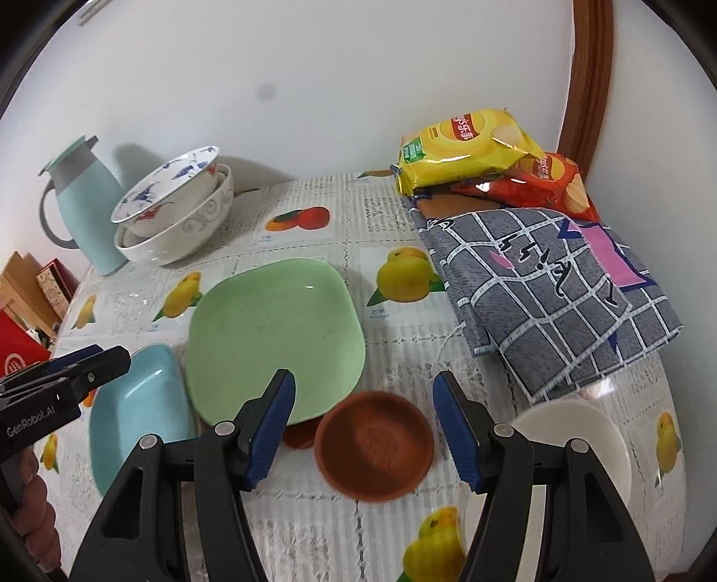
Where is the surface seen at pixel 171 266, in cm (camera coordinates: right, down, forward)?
(-26.5, -5.3, 31.0)

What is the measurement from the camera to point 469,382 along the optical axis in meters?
0.196

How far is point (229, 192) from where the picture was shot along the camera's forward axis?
0.306 metres

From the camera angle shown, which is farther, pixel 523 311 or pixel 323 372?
pixel 323 372

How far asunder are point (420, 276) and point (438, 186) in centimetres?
16.0

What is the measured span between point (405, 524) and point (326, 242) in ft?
0.918

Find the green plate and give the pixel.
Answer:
(274, 336)

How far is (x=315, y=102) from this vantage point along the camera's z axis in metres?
0.322

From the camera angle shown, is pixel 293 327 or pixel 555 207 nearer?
pixel 293 327

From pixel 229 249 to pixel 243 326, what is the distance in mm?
130

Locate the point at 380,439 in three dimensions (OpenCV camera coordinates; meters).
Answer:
(0.011, 0.090, 0.169)

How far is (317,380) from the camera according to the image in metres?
0.204

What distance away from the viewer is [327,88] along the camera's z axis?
1.007 ft

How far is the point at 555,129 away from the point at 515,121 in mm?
241

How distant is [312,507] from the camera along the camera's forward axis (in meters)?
0.150

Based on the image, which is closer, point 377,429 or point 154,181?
point 377,429

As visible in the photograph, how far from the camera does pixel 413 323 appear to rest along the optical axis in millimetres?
235

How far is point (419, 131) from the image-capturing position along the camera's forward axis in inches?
12.24
